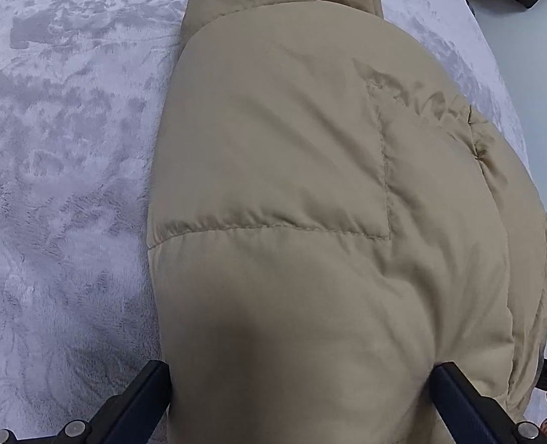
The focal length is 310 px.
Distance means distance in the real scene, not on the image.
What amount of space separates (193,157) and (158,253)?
3.9 centimetres

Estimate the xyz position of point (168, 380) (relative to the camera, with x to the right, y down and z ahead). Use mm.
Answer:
(-42, 58, 102)

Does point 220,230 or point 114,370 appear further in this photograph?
point 114,370

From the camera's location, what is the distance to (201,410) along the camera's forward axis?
0.299ft

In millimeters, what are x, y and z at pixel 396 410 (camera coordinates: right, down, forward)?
(43, 65, 88)

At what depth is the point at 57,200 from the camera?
12.8 centimetres

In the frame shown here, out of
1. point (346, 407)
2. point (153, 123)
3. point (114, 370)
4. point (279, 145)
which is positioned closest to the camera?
point (346, 407)

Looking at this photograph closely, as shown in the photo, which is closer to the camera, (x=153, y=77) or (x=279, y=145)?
(x=279, y=145)

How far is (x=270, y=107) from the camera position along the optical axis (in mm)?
109

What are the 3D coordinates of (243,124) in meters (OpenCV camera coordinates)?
(-0.011, -0.036, 0.110)

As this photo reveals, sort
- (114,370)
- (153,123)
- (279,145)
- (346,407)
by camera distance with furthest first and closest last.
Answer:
(153,123)
(114,370)
(279,145)
(346,407)

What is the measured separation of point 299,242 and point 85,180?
11.5cm

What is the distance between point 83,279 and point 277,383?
108 mm

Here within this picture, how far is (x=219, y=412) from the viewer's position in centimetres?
8.8

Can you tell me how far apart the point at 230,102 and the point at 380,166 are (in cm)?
6.1

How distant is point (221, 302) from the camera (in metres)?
0.094

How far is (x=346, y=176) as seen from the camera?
103 mm

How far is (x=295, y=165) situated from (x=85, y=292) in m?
0.116

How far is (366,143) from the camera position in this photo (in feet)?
0.355

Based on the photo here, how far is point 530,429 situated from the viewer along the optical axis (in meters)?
0.048

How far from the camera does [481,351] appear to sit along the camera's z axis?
0.362ft

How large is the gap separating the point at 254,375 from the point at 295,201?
5.6 centimetres

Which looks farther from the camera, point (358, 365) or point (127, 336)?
point (127, 336)
